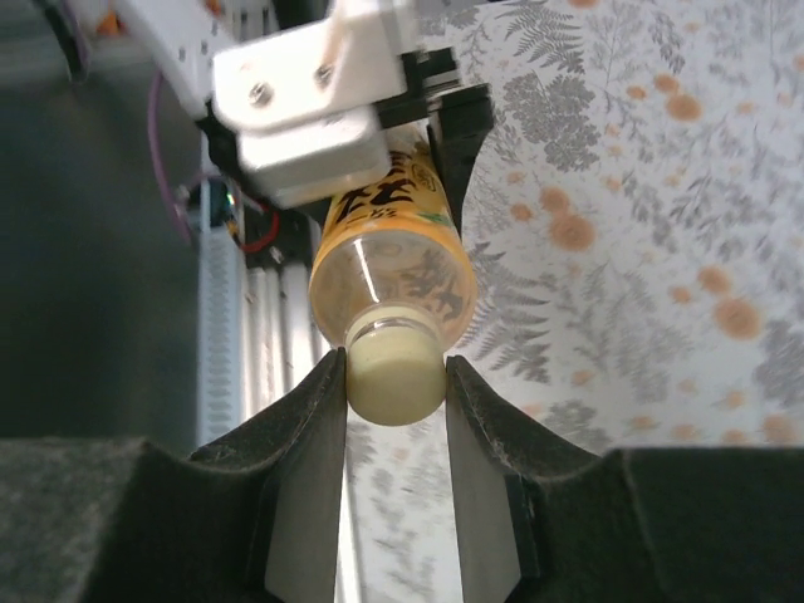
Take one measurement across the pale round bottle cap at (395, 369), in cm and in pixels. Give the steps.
True size ≈ 3.5 cm
Edges: (394, 306), (397, 424)
Size in pixels = √((397 − 394)² + (424 − 306)²) = 118 px
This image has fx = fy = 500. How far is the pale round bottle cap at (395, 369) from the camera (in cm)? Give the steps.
Distance = focal length × true size / size in pixels = 500 × 3.5 / 118 = 14.8 cm
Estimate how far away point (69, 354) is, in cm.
49.4
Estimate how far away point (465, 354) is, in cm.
46.7
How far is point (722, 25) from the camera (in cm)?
61.7
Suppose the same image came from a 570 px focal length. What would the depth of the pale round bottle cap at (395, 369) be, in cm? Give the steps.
Distance = focal length × true size / size in pixels = 570 × 3.5 / 118 = 16.9 cm
